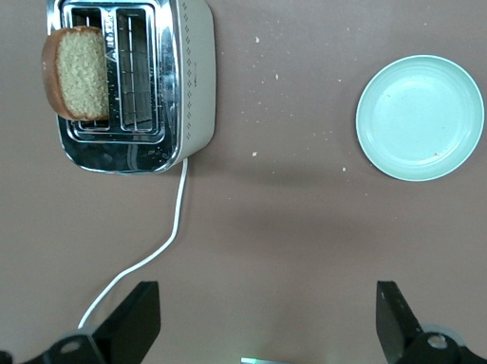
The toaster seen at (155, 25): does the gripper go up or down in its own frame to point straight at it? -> Up
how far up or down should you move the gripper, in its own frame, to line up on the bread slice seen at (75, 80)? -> Up 11.8 centimeters
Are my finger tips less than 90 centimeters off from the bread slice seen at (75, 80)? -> Yes
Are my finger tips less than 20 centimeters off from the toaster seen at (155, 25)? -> No
